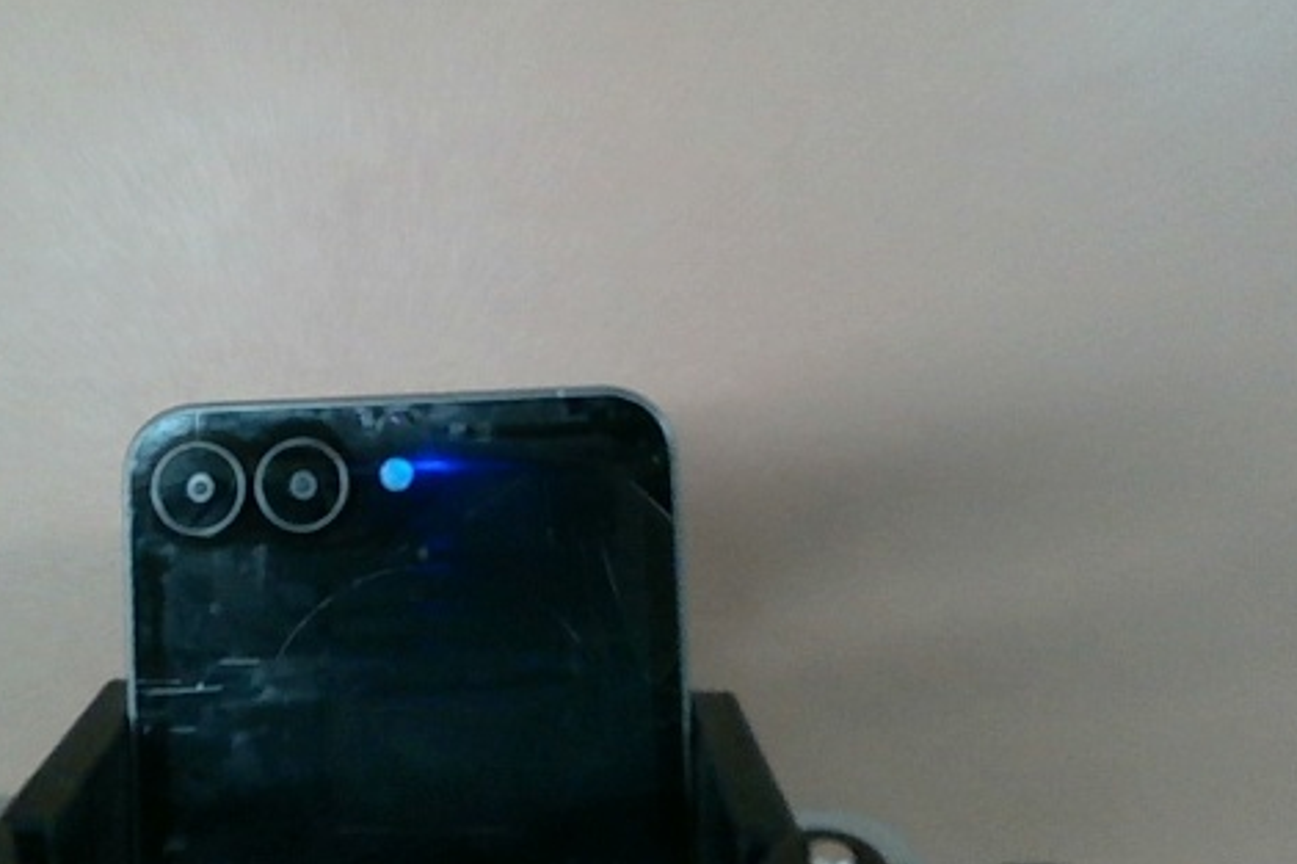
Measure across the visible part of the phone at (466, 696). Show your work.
True size ≈ 7.4 cm
Edges: (130, 706), (685, 691)
Size in the image = √((685 - 130)² + (706 - 691)²) = 555 px
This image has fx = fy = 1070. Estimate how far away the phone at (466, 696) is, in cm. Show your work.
Distance from the camera = focal length · true size / size in the image = 1070 · 7.4 / 555 = 14.3 cm
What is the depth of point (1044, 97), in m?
0.236
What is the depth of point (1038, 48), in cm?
23.6
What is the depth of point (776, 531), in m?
0.235
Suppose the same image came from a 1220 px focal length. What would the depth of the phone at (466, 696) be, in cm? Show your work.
Distance from the camera = focal length · true size / size in the image = 1220 · 7.4 / 555 = 16.3 cm
